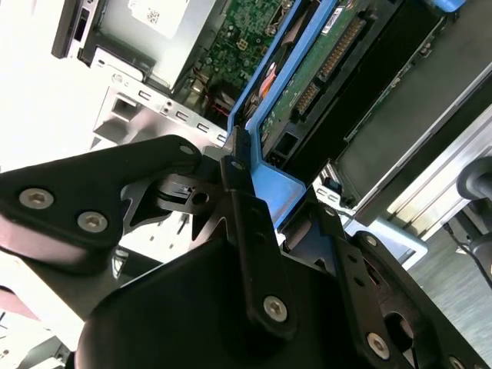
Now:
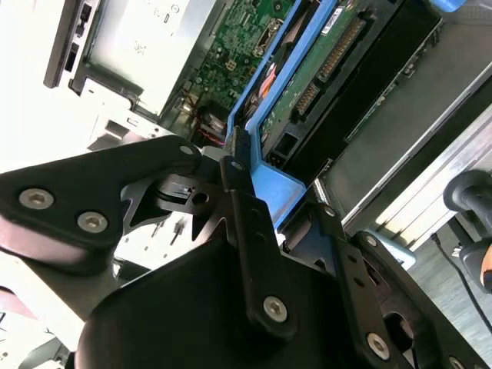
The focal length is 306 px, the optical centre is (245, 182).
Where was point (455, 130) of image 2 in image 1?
[481, 104]
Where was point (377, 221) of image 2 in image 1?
[389, 209]
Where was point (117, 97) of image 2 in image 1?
[128, 68]
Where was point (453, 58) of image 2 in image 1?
[476, 32]
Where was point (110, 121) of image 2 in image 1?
[118, 101]
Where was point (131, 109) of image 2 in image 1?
[142, 82]
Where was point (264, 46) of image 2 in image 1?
[276, 24]
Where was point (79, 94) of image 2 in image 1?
[89, 65]
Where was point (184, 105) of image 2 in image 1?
[194, 86]
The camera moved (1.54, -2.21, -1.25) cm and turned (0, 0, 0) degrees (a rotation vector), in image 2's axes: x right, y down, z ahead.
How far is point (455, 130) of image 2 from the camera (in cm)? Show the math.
In image 1: (481, 104)
Lens distortion: small
Without the rotation = (481, 104) rotated by (0, 0, 0) degrees = (481, 104)
Parallax in x = 481 - 455 = 26 px
Pixels from centre = 481 - 245 = 236 px
Depth = (focal length * move right - pixels from centre * move ahead) / parallax = (306 * 1.54 - 236 * (-1.25)) / 26 = (471.24 - (-295)) / 26 = 766.24 / 26 = 29.5 cm
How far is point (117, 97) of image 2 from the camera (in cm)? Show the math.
In image 1: (128, 68)
Lens distortion: small
Without the rotation = (128, 68) rotated by (0, 0, 0) degrees = (128, 68)
Parallax in y = 68 - 97 = -29 px
Pixels from centre = 68 - 182 = -114 px
Depth = (focal length * move down - pixels from centre * move ahead) / parallax = (306 * (-2.21) - (-114) * (-1.25)) / (-29) = (-676.26 - 142.5) / (-29) = -818.76 / (-29) = 28.2 cm
